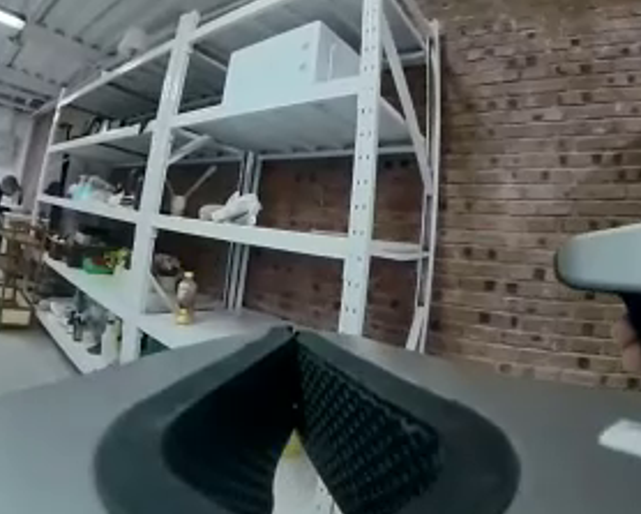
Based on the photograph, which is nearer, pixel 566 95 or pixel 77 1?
pixel 566 95

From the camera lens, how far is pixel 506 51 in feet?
3.944

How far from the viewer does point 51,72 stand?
12.544 feet

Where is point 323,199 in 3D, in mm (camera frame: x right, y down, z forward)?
(18, -273, 1660)

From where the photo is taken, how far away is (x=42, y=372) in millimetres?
1714

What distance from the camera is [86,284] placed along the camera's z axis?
170.6 cm

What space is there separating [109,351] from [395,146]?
70.79 inches

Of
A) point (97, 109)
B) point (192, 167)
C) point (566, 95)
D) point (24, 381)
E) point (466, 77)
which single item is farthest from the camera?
point (97, 109)

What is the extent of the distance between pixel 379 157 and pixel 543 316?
91.0 centimetres

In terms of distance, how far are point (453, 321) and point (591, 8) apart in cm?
138.0

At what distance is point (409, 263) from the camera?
4.776 feet

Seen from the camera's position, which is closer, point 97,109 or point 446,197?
point 446,197

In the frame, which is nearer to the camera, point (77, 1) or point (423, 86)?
point (423, 86)

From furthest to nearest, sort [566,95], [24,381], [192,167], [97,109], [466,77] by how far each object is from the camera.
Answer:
[97,109]
[192,167]
[24,381]
[466,77]
[566,95]

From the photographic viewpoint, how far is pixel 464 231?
1331 mm

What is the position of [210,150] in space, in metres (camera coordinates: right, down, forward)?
(-0.647, -0.610, 1.910)

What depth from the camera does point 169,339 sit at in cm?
122.0

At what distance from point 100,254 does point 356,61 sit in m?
1.995

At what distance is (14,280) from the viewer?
2.233 metres

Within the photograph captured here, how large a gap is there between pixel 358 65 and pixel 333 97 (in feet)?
1.296

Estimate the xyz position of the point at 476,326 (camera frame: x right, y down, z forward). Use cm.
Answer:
(58.0, 27.5, 130.8)

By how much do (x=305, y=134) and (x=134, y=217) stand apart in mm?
827

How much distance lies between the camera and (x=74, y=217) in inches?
116.21
